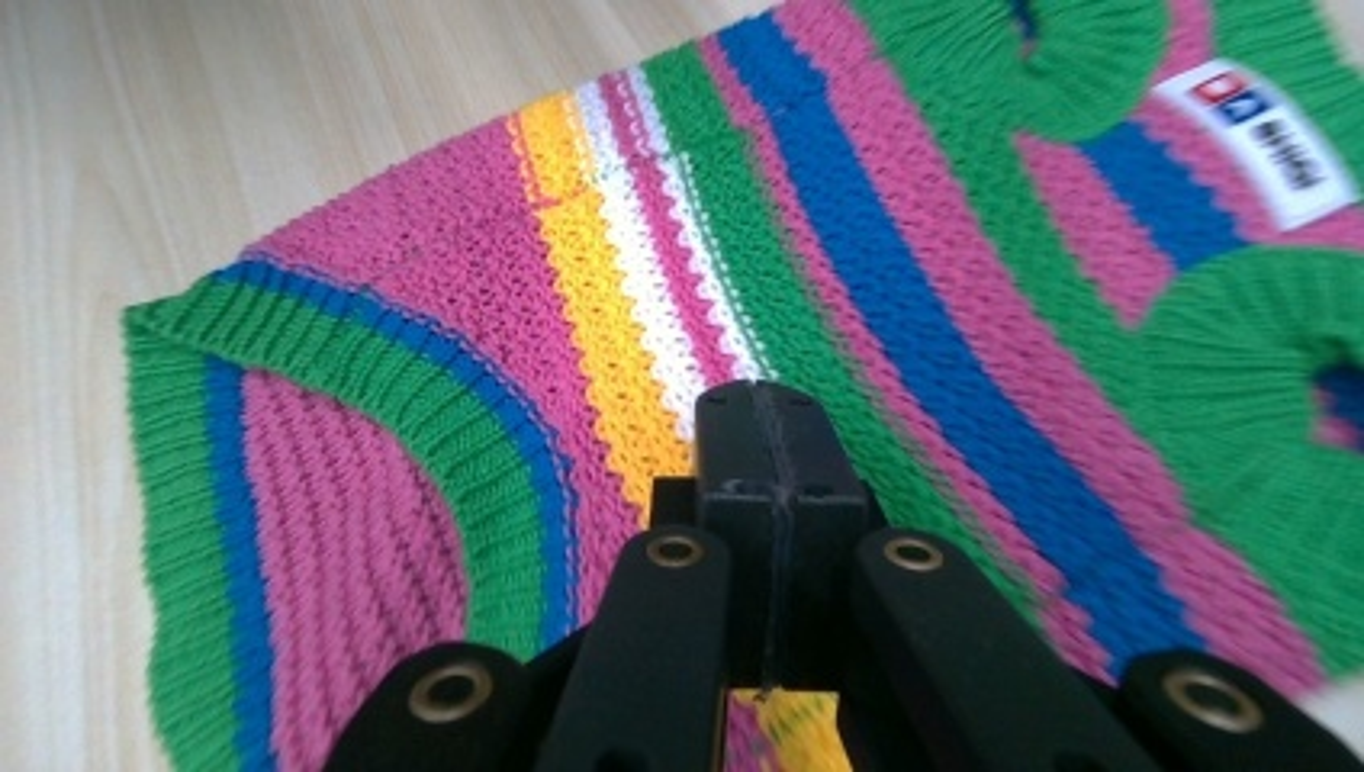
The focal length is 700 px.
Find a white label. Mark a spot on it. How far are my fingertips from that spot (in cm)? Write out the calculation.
Where the fingertips would meet: at (736, 426), depth: about 11.2 cm
White label: at (1243, 110), depth: about 13.5 cm
Forward = object depth - fingertip depth = 13.5 - 11.2 = 2.3 cm
Right of the fingertips: about 10.0 cm
Down from the fingertips: about -6.0 cm
Total distance = sqrt(forward^2 + right^2 + down^2) = sqrt(2.3^2 + 10.0^2 + (-6.0)^2) = 11.9 cm
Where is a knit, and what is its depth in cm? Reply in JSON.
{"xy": [889, 207], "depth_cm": 14.0}
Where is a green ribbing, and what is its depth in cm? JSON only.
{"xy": [168, 397], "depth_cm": 15.0}
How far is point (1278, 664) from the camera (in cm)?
10.5
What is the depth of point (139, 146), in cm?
18.0
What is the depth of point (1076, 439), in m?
0.120
